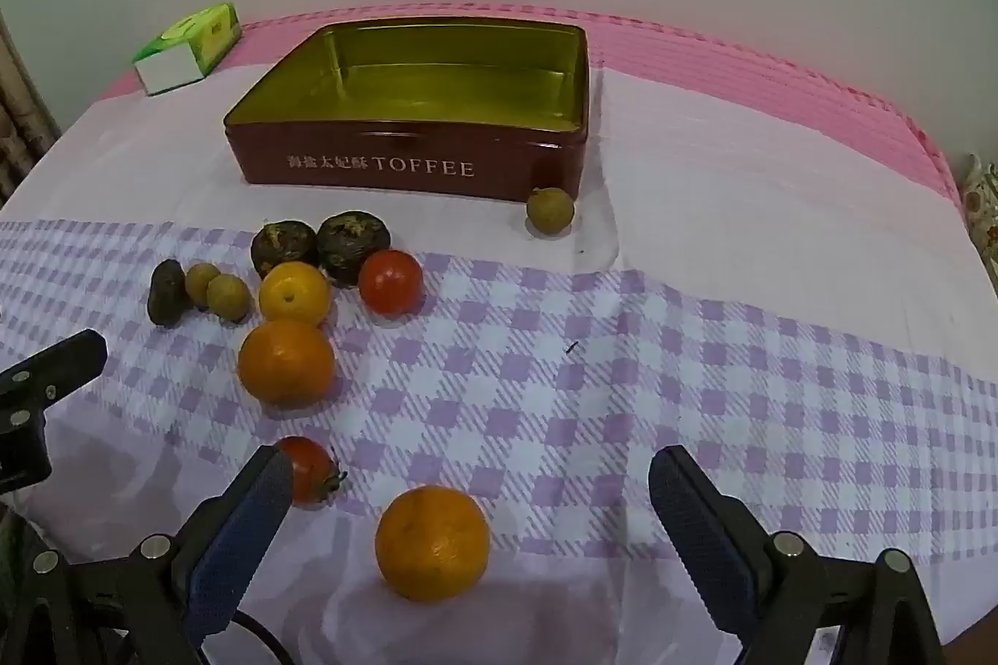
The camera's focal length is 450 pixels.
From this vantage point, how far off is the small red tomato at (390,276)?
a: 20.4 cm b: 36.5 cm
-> a: 20.4 cm
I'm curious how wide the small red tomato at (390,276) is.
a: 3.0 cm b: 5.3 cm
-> a: 3.0 cm
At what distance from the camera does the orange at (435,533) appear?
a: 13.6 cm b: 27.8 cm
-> a: 13.6 cm
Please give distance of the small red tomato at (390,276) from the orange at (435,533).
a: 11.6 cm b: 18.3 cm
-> a: 11.6 cm
